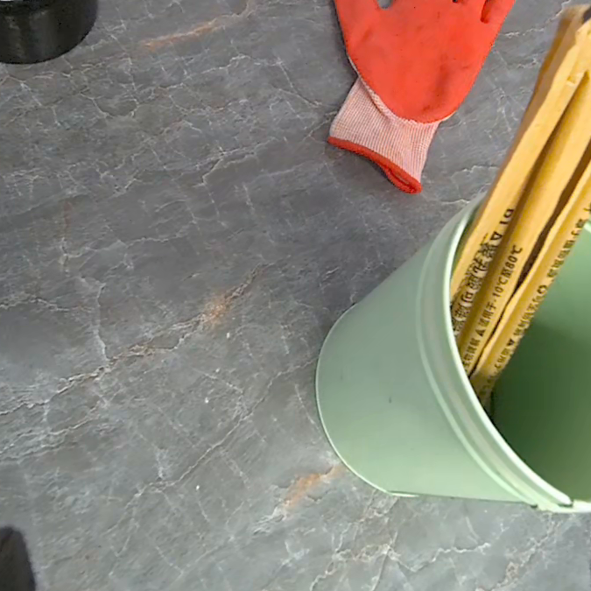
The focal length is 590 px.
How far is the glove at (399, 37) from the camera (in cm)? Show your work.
Real size ≈ 11.0 cm
Endpoints: (335, 6), (476, 76)
Apparent size = √((476 − 335)² + (76 − 6)²) = 157 px
Depth = focal length × real size ÷ apparent size = 590 × 11.0 ÷ 157 = 41.3 cm
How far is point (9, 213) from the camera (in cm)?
32.1
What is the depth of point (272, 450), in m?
0.31
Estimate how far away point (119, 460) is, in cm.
29.2
